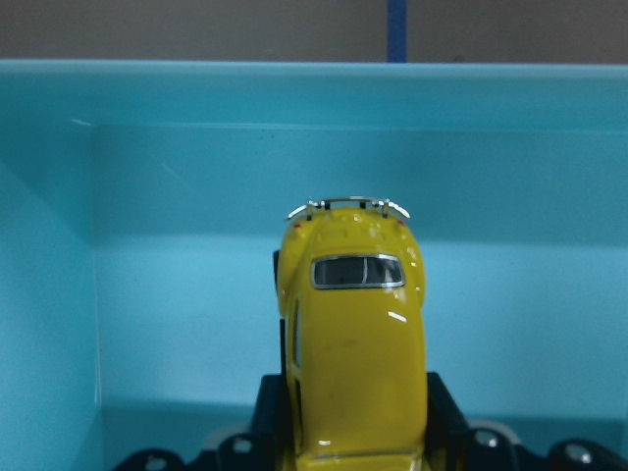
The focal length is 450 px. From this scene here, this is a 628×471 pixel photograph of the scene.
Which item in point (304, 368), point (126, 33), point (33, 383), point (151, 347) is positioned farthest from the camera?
point (151, 347)

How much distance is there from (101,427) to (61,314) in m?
0.082

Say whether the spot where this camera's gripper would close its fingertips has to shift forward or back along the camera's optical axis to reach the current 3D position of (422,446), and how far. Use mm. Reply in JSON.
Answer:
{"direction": "back", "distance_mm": 31}

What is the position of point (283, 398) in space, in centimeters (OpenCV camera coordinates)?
(-1.2, 5.2, 14.2)

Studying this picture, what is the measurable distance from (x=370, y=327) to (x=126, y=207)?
0.180m

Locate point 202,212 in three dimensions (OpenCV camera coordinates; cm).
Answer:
(-6.5, -1.1, 25.1)

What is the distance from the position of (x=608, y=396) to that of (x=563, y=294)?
0.066m

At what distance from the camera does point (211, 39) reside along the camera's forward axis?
241 mm

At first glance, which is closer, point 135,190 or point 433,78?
point 433,78

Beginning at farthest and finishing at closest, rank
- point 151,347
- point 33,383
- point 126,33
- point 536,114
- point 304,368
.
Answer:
point 151,347 → point 126,33 → point 33,383 → point 536,114 → point 304,368

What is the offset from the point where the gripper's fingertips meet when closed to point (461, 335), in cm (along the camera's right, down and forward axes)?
(6.8, -0.3, 9.3)

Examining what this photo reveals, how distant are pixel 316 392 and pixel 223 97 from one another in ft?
0.385

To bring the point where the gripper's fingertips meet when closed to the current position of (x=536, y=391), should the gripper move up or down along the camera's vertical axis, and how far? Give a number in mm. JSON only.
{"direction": "down", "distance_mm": 29}

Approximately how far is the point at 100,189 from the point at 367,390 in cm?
19.6

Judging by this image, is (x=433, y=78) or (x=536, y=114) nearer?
(x=433, y=78)

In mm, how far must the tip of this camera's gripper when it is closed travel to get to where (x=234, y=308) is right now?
116

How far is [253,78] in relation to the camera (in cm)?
14.9

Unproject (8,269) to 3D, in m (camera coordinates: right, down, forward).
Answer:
(-0.138, 0.016, 0.200)

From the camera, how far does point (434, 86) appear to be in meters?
0.153

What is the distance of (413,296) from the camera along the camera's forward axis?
0.131 meters

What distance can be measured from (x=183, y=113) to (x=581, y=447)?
198 millimetres

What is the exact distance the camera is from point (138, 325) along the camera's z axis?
0.860ft

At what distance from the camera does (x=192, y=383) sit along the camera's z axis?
10.43 inches

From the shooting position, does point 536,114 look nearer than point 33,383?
Yes

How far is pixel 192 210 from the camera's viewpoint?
0.251 meters

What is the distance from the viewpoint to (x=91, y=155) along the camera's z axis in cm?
24.9

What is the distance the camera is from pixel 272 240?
0.251 metres
